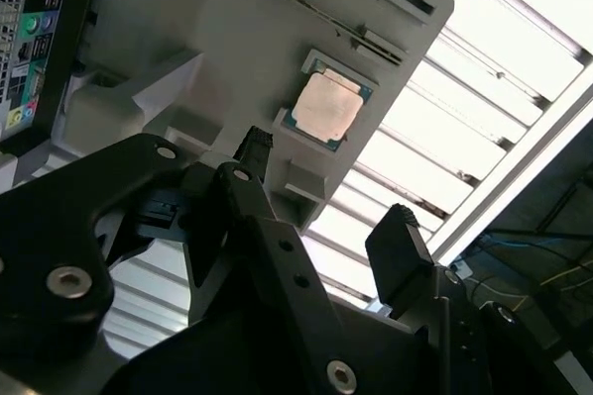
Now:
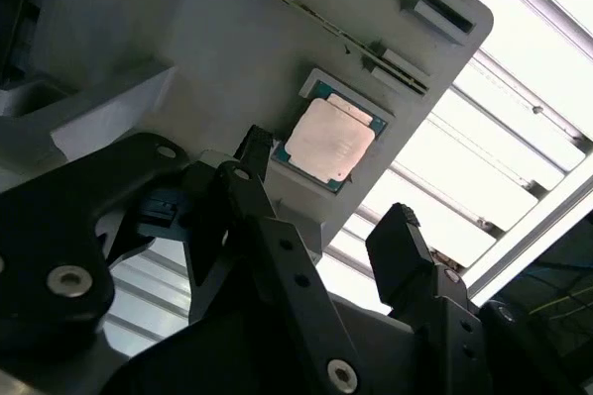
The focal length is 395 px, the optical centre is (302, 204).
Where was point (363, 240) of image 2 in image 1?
[359, 193]
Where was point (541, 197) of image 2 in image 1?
[509, 149]
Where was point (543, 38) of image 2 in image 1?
[498, 14]
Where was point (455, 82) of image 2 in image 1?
[427, 55]
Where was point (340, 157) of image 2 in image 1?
[337, 120]
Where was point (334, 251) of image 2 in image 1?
[336, 203]
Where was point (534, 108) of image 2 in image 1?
[498, 74]
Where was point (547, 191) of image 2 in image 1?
[513, 144]
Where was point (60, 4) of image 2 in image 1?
[113, 9]
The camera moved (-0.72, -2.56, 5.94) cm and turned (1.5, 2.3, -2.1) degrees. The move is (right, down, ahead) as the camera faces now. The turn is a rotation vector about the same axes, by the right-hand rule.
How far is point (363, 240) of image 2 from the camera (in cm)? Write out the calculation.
Same point in image 1: (359, 193)
Lens distortion: small
Without the rotation = (359, 193) rotated by (-1.5, -2.3, 2.1) degrees = (343, 205)
Disparity in y = 205 - 240 = -35 px
Pixels from centre = 205 - 204 = 1 px
Depth = (focal length * move down - pixels from centre * move ahead) / disparity = (395 * (-2.56) - 1 * 5.94) / (-35) = (-1011.2 - 5.94) / (-35) = -1017.14 / (-35) = 29.1 cm
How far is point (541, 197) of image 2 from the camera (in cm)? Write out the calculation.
Same point in image 1: (509, 149)
Lens distortion: small
Without the rotation = (509, 149) rotated by (-1.5, -2.3, 2.1) degrees = (490, 168)
Disparity in x = 490 - 541 = -51 px
Pixels from centre = 490 - 302 = 188 px
Depth = (focal length * move right - pixels from centre * move ahead) / disparity = (395 * (-0.72) - 188 * 5.94) / (-51) = (-284.4 - 1116.72) / (-51) = -1401.12 / (-51) = 27.5 cm
